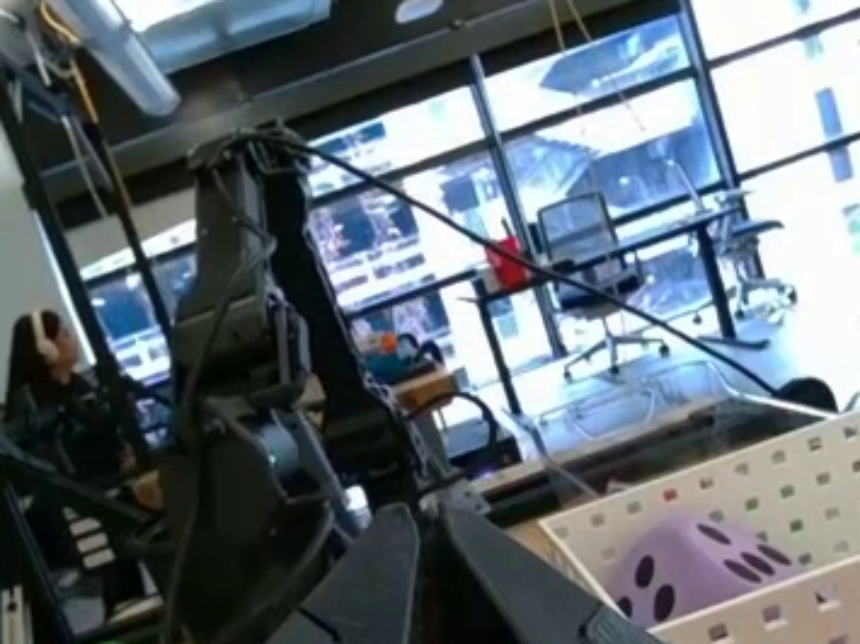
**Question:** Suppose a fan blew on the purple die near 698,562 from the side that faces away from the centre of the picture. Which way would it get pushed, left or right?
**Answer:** Left.

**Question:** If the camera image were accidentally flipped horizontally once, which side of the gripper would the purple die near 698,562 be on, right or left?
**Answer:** Left.

